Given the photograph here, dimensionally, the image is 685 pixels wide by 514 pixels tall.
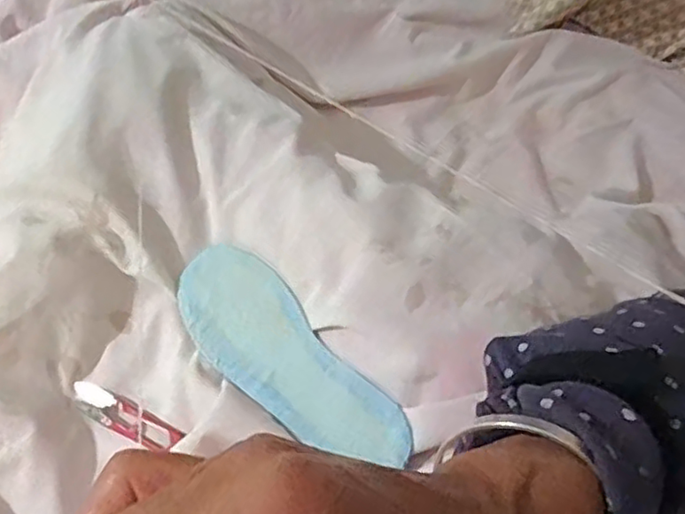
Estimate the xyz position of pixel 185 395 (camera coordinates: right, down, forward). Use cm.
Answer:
(-11.7, 10.4, 47.6)

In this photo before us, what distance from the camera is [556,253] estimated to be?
1.671 feet

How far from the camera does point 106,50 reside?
0.64 metres

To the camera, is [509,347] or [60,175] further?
[60,175]

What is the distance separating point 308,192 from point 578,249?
23.6 centimetres

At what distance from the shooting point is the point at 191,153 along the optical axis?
1.925 feet

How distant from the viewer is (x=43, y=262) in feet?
1.62

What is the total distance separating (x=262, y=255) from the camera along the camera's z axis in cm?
52.4

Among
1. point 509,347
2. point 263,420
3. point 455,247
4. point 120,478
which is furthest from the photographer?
point 455,247

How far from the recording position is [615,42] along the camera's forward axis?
38.33 inches

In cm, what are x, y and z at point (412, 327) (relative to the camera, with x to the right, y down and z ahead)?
(5.0, 5.1, 45.3)

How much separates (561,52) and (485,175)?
305 mm

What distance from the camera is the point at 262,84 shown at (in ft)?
2.55

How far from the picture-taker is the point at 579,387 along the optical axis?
0.22 m

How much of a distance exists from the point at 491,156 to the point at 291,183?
36.0cm

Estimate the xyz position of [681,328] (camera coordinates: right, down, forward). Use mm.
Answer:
(144, 30, 265)

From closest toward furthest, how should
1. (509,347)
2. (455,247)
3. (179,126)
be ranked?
(509,347) < (455,247) < (179,126)

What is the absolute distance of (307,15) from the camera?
843 mm

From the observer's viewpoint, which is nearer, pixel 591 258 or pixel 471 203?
pixel 591 258

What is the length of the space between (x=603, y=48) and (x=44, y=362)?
2.918 ft

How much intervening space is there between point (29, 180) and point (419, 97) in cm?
53.4

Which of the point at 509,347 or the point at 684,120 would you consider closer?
the point at 509,347

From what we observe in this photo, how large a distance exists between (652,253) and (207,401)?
411mm
